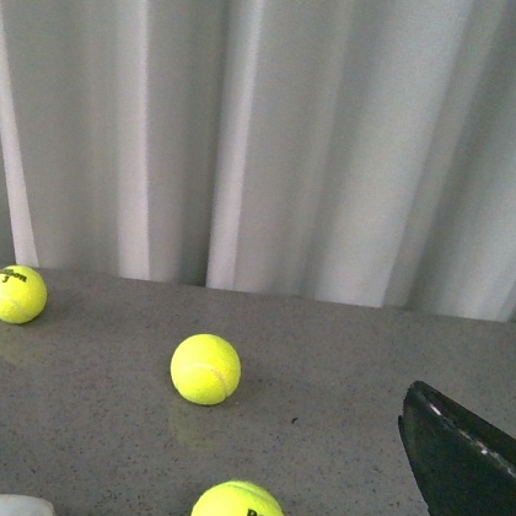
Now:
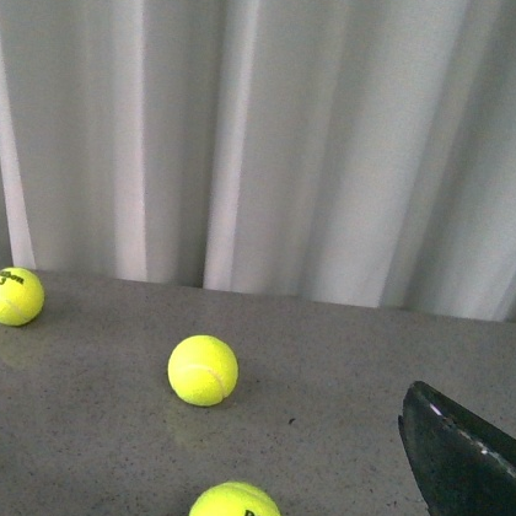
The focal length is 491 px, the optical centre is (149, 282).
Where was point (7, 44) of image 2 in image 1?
[11, 42]
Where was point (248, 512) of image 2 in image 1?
[251, 511]
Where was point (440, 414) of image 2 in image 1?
on the gripper
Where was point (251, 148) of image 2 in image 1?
[254, 146]
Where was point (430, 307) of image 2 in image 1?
[434, 307]
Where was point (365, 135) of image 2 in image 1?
[369, 134]
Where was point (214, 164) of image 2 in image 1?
[217, 162]
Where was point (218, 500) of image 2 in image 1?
[220, 499]
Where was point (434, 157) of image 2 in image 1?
[438, 157]
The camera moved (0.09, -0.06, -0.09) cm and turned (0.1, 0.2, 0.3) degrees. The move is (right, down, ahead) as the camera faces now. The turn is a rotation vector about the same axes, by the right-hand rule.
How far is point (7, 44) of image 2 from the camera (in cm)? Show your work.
Match in image 1: (11, 42)
Lens distortion: small
With the camera's turn undone = (11, 42) rotated by (-0.1, -0.2, -0.3) degrees = (8, 44)
Disparity in x = 8 − 7 = 1 px, too small to triangulate
Depth ≈ 53.6 cm
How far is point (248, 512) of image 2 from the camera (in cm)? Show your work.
Match in image 1: (251, 511)
Lens distortion: small
With the camera's turn undone = (251, 511) rotated by (-0.1, -0.2, -0.3) degrees = (250, 511)
Disparity in x = 250 − 248 = 2 px, too small to triangulate
Depth ≈ 30.0 cm
